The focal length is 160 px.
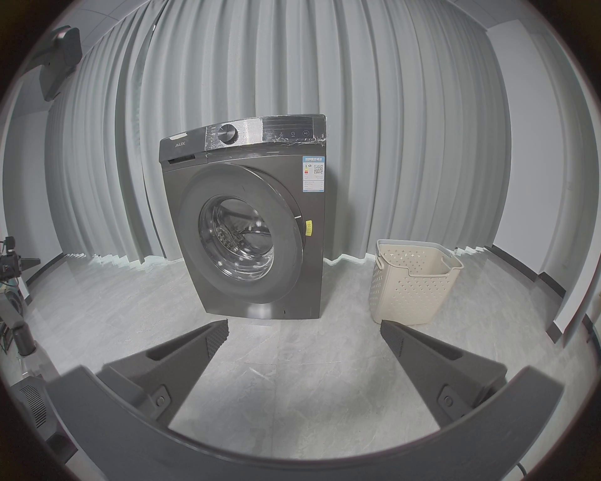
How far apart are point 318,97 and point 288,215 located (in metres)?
0.971

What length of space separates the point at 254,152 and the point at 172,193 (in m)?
0.358

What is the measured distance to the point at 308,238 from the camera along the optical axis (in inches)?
22.55

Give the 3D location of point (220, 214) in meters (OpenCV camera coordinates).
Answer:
(-0.292, -0.094, 0.552)

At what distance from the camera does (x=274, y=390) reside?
0.456m

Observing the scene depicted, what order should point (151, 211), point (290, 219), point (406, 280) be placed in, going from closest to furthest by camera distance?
point (290, 219) → point (406, 280) → point (151, 211)

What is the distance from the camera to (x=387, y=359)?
0.532m

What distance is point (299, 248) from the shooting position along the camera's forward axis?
422 millimetres

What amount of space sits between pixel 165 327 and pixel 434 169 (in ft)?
6.748

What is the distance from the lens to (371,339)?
0.634 m

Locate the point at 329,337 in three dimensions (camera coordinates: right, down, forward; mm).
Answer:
(131, 443, 667)

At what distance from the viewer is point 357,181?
3.453ft

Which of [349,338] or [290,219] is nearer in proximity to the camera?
[290,219]

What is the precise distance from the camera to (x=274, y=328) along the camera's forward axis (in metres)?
0.722

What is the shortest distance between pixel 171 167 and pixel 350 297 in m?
1.063

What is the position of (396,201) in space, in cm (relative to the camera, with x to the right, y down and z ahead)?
(71.8, -29.3, 110.6)

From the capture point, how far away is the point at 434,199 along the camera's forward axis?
1.064 metres

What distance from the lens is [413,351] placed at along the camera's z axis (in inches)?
2.50

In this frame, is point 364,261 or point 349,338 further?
point 364,261

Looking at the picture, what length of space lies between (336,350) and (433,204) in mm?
1291

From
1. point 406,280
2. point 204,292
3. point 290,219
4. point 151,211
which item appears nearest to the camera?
point 290,219

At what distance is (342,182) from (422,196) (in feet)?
2.249

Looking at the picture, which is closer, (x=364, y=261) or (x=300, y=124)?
(x=300, y=124)
